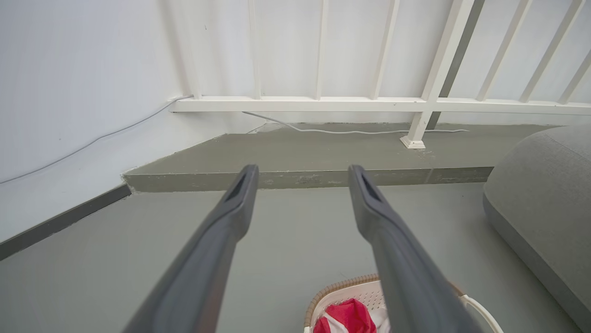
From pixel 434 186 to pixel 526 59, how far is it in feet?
2.231

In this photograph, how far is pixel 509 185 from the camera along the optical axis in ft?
1.740

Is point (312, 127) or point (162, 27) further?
point (312, 127)

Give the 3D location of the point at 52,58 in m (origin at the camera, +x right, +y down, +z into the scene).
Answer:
(-0.515, -0.212, 0.448)

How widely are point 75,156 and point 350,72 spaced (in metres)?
0.931

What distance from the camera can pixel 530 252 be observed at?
48.6 cm

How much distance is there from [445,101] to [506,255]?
0.485m

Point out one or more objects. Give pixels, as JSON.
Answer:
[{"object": "cable", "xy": [323, 131]}]

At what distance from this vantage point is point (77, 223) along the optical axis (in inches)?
23.99

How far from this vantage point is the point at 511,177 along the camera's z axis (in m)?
0.525

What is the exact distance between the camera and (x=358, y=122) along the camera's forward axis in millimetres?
1023

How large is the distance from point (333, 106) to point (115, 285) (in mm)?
729

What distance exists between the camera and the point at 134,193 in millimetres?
710

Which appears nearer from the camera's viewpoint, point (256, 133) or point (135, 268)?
point (135, 268)

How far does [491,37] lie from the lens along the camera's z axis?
0.824 meters

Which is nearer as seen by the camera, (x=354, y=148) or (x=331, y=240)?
(x=331, y=240)

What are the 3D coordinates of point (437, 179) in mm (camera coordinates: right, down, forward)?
(489, 71, 773)

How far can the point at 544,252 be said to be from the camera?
0.450m
